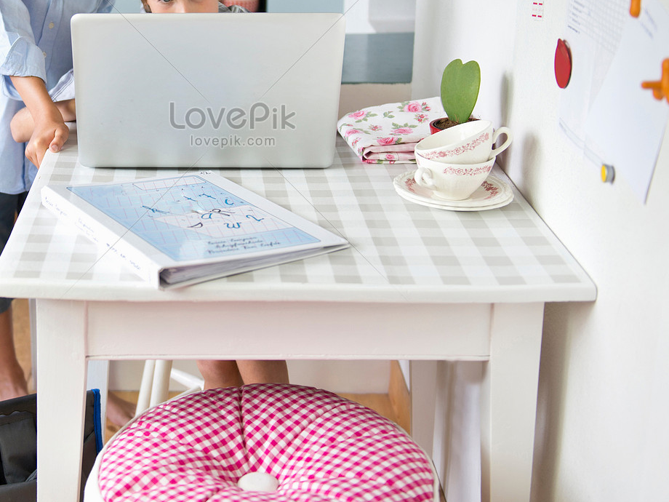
Q: What's the depth of the saucer in this frame, in feet? Number only.
A: 5.2
Q: Please compute the straight-line distance between the saucer at pixel x=472, y=204 and the stacked teacup at pixel x=459, y=158. Give it in feet. Number only.
A: 0.2
Q: The white paper on wall at pixel x=598, y=1 is it farther from camera than the floral cloth napkin? True or false?
A: false
Q: Please estimate how far the white paper on wall at pixel x=598, y=1 lies from the white laptop at pixel x=206, y=89. Give it in feet. Number only.
A: 1.7
Q: Let me know the depth of the white laptop. Give it in feet. Number only.
A: 5.4
